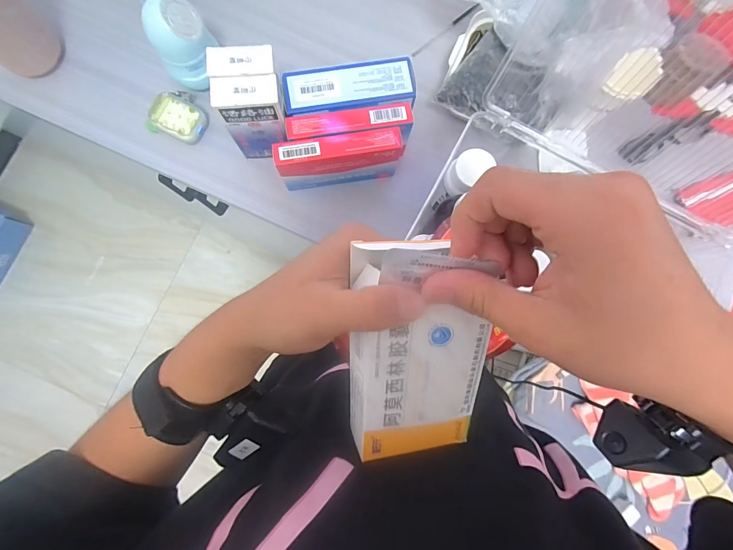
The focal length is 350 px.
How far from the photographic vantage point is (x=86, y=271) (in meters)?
1.39

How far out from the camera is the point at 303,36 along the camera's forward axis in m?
0.49

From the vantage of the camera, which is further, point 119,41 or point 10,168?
point 10,168

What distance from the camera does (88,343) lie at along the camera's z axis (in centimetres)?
130.3

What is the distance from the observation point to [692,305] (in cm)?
12.7

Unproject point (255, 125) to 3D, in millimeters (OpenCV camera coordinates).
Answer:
(-123, -166, 383)

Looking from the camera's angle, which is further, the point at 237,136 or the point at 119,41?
the point at 119,41

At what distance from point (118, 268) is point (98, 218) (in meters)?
0.21

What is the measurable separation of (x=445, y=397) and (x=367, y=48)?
1.565 ft

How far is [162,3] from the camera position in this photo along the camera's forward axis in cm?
36.5

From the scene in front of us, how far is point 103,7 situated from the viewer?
0.46 metres

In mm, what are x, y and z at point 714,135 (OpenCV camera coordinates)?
(509, -204, 507)

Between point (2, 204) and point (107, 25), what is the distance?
1318 mm

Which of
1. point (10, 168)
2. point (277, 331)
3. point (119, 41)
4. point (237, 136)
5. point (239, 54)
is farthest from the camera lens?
point (10, 168)

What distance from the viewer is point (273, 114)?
367 millimetres

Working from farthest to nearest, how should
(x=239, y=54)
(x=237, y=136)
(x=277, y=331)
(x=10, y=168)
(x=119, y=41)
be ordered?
(x=10, y=168), (x=119, y=41), (x=237, y=136), (x=239, y=54), (x=277, y=331)

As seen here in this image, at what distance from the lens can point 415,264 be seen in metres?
0.17

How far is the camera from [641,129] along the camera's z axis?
50.1 cm

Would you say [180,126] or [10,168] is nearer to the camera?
[180,126]

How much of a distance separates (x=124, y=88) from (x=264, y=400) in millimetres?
478

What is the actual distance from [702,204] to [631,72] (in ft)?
0.72

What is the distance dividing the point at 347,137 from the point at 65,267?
4.873 ft

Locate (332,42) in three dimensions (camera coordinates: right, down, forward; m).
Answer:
(-0.048, -0.326, 0.486)
